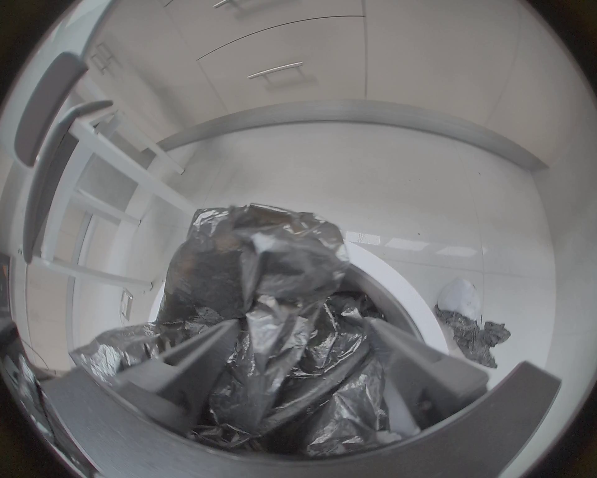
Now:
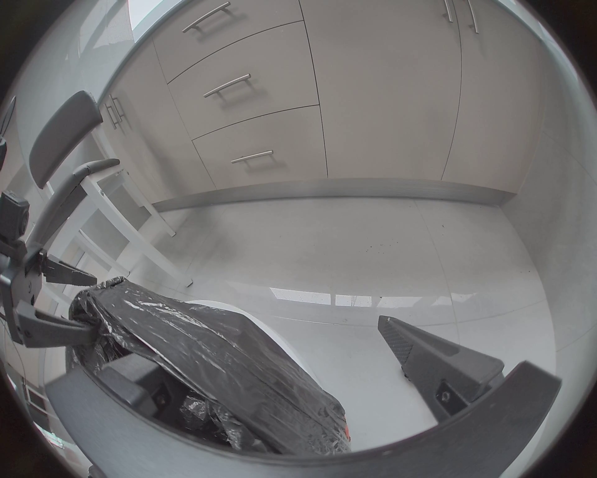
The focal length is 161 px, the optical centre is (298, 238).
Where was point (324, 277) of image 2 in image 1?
[361, 207]
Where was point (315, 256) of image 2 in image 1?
[351, 185]
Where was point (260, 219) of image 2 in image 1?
[282, 144]
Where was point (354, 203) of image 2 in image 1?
[390, 131]
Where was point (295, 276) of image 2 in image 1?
[329, 205]
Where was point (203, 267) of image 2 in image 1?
[222, 200]
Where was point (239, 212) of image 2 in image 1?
[256, 138]
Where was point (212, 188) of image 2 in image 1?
[223, 113]
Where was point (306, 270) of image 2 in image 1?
[341, 199]
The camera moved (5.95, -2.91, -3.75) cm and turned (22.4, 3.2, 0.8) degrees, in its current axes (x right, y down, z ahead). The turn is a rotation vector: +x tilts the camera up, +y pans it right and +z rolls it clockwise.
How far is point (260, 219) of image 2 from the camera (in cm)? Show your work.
Same point in image 1: (282, 144)
Lens distortion: too large to triangulate
Depth ≈ 60.7 cm
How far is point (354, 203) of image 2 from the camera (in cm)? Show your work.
Same point in image 1: (390, 131)
Lens distortion: too large to triangulate
Depth ≈ 56.3 cm
